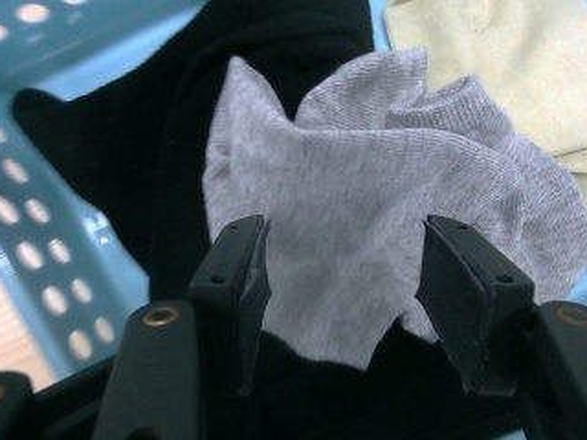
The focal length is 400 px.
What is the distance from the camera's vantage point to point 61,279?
0.414ft

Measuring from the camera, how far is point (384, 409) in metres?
0.140

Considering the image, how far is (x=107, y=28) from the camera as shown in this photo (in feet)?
0.499

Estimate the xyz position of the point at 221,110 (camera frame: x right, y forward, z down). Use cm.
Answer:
(-2.5, 13.8, -3.8)

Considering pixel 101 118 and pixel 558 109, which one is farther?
pixel 558 109

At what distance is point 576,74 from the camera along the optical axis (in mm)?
158

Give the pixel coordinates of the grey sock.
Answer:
(376, 173)

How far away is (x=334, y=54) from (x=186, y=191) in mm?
72

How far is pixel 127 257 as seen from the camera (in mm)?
153

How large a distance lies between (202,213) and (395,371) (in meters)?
0.090

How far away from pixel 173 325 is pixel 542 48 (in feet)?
0.587

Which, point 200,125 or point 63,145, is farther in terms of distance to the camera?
point 200,125

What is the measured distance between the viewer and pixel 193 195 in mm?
141

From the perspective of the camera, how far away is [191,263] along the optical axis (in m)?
0.138

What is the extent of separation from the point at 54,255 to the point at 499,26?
0.625 ft

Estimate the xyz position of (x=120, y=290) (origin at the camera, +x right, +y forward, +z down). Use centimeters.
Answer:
(-6.5, 15.2, 2.7)

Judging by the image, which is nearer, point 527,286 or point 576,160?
point 527,286

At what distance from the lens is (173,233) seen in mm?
140
